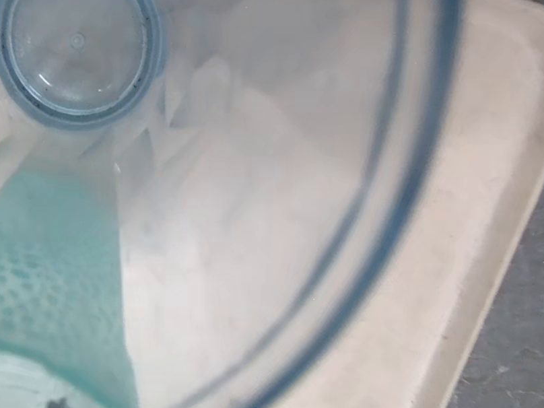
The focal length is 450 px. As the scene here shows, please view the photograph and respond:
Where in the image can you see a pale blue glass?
(76, 40)

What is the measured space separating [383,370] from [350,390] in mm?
18

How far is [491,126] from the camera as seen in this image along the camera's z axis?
218 millimetres

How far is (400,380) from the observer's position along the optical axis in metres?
0.250

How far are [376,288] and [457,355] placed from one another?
0.050m

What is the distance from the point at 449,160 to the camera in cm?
21.7

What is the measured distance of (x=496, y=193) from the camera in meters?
0.229

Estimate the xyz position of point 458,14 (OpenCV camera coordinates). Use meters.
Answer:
(0.069, -0.069, 0.192)

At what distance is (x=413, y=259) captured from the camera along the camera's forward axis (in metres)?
0.229

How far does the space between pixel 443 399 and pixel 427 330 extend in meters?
0.031

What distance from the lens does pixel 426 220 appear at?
22.4 cm

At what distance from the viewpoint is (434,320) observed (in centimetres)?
24.4

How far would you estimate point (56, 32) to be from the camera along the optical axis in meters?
0.148

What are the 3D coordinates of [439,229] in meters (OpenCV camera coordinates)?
(0.071, 0.010, 0.228)

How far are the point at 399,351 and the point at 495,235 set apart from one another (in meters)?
0.066
